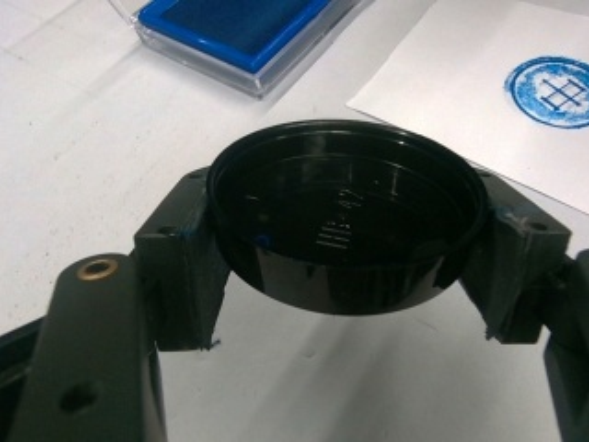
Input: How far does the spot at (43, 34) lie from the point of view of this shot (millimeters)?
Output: Approximately 245 millimeters.
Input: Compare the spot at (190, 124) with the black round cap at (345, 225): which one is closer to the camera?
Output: The black round cap at (345, 225), by the look of it.
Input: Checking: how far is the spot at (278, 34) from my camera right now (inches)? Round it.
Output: Approximately 7 inches.
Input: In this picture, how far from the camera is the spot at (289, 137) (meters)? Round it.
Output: 0.09 meters, roughly.
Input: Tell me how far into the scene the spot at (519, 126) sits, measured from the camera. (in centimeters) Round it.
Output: It's roughly 16 centimeters from the lens.
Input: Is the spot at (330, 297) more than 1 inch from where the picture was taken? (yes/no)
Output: yes
